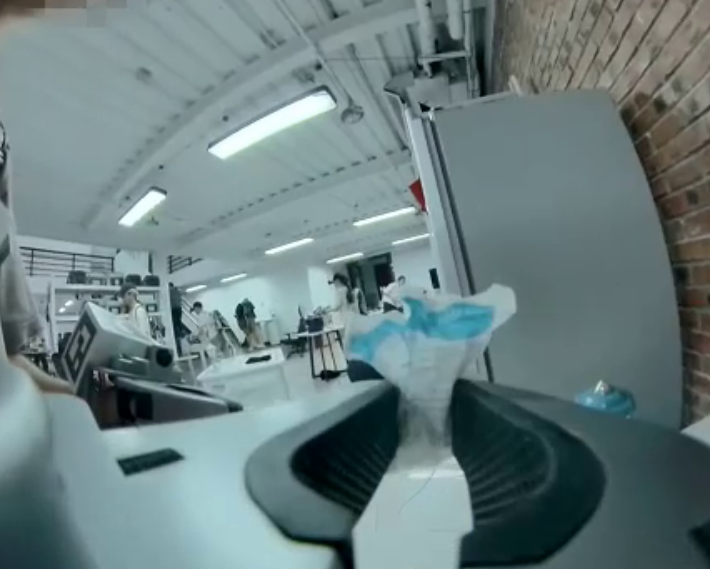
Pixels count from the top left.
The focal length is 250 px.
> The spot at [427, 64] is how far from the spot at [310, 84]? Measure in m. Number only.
1.02
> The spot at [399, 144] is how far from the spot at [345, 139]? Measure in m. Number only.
0.68
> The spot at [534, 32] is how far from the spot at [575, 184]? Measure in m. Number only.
0.89
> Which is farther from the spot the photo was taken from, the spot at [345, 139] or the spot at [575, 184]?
spot at [345, 139]
